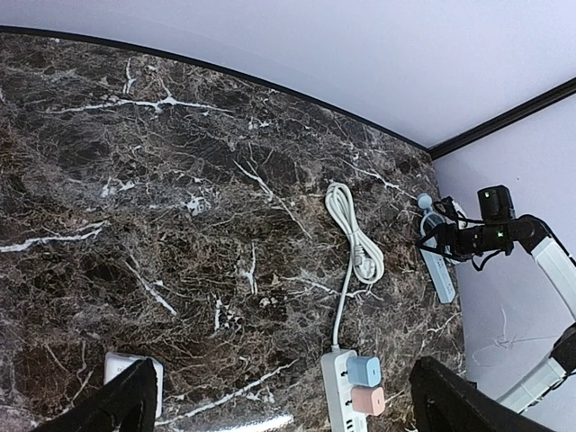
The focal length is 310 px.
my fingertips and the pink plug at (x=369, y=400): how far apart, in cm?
37.0 centimeters
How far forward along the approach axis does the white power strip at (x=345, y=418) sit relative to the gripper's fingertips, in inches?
6.6 inches
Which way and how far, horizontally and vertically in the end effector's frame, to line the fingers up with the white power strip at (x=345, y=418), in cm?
right: 9.2 centimeters, down: 34.4 centimeters
